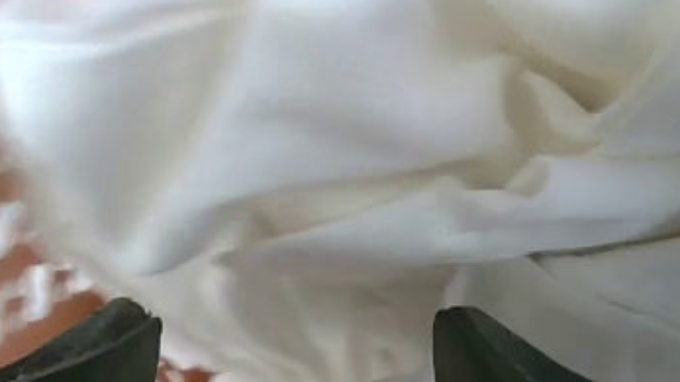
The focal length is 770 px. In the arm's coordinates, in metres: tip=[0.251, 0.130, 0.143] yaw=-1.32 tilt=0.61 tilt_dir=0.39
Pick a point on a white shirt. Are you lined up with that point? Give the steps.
White shirt: at (506, 47)
Spot straight below the gripper: (300, 282)
Gap right in the picture ≈ 0.034 m
Gap up in the picture ≈ 0.052 m
Picture right, in the arm's axes = (cos(yaw), sin(yaw)) = (cos(-1.32), sin(-1.32)) = (0.248, -0.969)
Picture up, in the arm's axes = (-sin(yaw), cos(yaw)) = (0.969, 0.248)
Move = gap right · picture right + gap up · picture up = 0.034 · (0.248, -0.969) + 0.052 · (0.969, 0.248) = (0.059, -0.020) m
New position = tip + move = (0.251, 0.130) + (0.059, -0.020) = (0.310, 0.110) m
Length of the move = √(0.059² + (-0.020)²) = 0.062 m
Lined up (within 0.02 m)? 0.062 ≥ 0.02, so no
